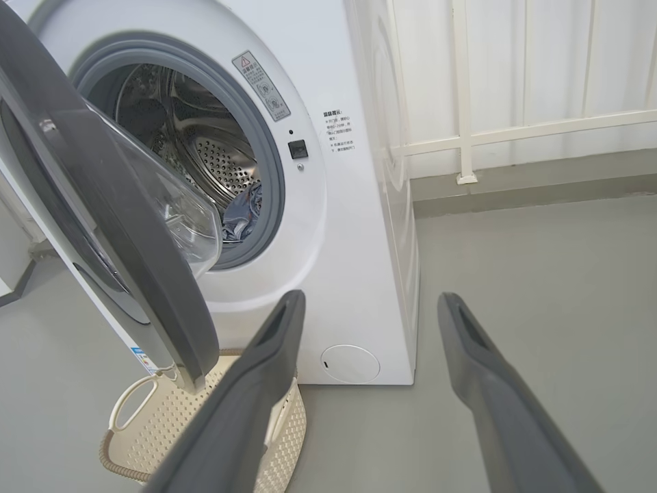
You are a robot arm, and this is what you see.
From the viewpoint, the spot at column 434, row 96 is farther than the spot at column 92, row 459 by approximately 38 cm.
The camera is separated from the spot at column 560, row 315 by 62 cm.
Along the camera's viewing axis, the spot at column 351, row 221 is 42 cm out.
